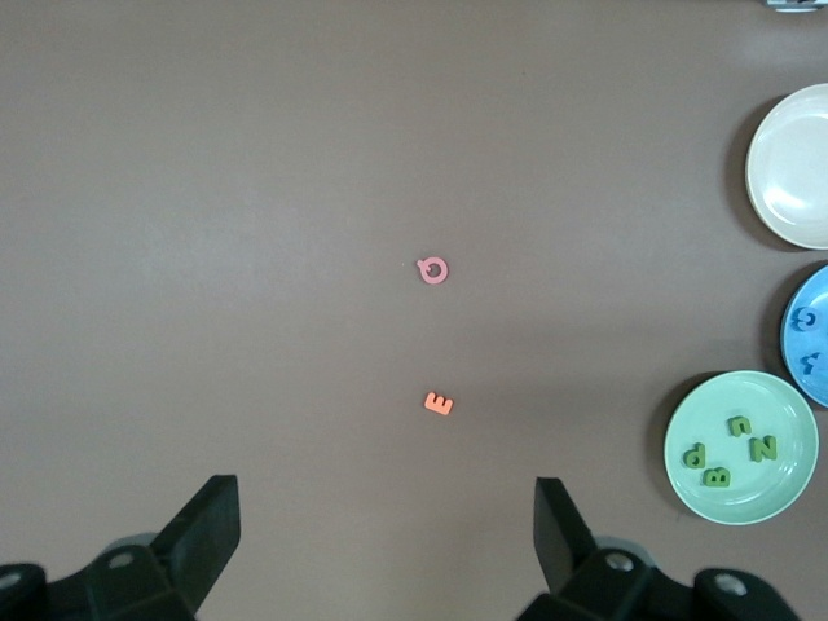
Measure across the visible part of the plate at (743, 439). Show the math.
Actual size ~ 19.9 cm
Edge pixels: (741, 371), (741, 524)
Size in the image = 524 - 371 = 153 px
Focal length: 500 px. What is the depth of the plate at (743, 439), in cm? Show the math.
Depth = focal length * actual size / size in the image = 500 * 19.9 / 153 = 65.0 cm
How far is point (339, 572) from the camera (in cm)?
64.8
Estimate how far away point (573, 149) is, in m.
0.621
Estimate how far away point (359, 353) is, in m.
0.629
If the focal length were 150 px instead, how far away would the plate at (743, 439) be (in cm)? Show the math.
Depth = focal length * actual size / size in the image = 150 * 19.9 / 153 = 19.5 cm
